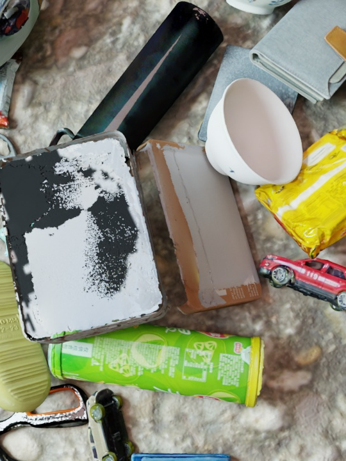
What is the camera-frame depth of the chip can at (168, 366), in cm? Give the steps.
Opposite edges: (48, 348), (263, 372)
Real size across the view ≈ 22.6 cm
Size in the image = √((263 - 48)² + (372 - 348)²) = 216 px
Focal length ≈ 590 px
Depth = focal length × real size / size in the image = 590 × 22.6 / 216 = 61.7 cm
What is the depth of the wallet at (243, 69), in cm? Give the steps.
Opposite edges: (234, 45), (203, 142)
Real size across the view ≈ 11.7 cm
Size in the image = √((234 - 203)² + (142 - 45)²) = 102 px
Depth = focal length × real size / size in the image = 590 × 11.7 / 102 = 67.7 cm
